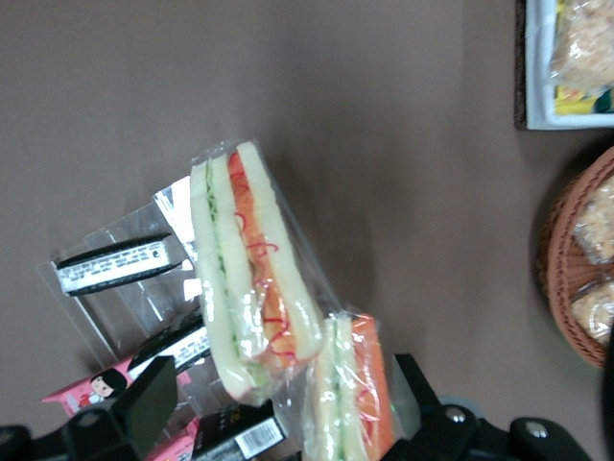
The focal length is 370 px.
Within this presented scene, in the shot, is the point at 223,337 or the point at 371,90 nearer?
the point at 223,337

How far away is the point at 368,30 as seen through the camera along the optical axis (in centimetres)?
39.4

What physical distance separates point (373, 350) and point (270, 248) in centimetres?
11.5

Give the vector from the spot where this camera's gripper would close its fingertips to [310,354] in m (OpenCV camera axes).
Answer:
(0.009, 0.002, 0.011)

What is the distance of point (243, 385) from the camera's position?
0.516 ft

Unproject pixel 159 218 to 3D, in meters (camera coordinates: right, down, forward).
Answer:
(-0.160, -0.013, 0.390)

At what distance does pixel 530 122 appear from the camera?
15.83 inches

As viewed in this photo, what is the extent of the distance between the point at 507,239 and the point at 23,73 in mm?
551

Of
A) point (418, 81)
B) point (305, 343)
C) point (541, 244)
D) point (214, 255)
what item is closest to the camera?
point (305, 343)

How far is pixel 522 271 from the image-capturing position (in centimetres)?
45.4

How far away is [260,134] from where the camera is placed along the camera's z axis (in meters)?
0.394

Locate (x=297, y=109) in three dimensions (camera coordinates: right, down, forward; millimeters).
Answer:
(-14, -130, 396)

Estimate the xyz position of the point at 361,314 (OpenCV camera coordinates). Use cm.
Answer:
(3.6, 6.1, 27.0)

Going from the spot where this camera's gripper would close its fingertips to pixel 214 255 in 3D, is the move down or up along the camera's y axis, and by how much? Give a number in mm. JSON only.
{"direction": "up", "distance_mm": 40}

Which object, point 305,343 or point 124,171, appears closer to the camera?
point 305,343

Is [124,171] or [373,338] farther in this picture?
[124,171]

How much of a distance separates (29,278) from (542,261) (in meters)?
0.574

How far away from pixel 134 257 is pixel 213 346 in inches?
4.84

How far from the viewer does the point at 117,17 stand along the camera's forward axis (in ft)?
1.188

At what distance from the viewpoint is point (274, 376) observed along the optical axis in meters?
0.168

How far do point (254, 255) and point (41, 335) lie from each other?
1.122 feet

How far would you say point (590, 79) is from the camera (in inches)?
14.27

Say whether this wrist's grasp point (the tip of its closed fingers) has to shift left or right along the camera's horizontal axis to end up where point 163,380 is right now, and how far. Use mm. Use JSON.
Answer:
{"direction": "left", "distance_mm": 42}

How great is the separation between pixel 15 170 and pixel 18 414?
26.3 centimetres

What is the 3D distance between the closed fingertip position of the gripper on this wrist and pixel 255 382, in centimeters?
2.0

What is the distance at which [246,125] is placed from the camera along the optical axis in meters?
0.391

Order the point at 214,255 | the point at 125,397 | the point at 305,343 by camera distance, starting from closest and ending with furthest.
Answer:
the point at 125,397
the point at 305,343
the point at 214,255
